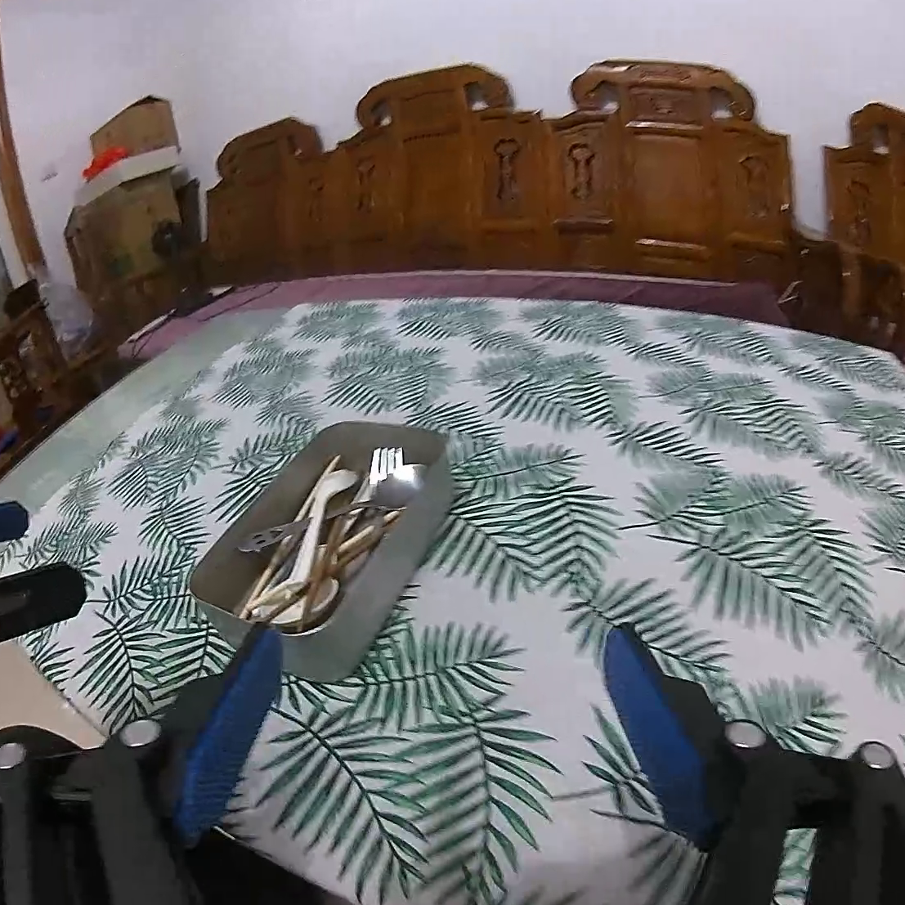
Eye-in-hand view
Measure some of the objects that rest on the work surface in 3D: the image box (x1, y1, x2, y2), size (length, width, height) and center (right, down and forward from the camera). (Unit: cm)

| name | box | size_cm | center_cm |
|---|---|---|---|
| gray rectangular container | [190, 422, 453, 682] | [22.4, 14.3, 4.8] | [-8.9, 6.1, 36.1] |

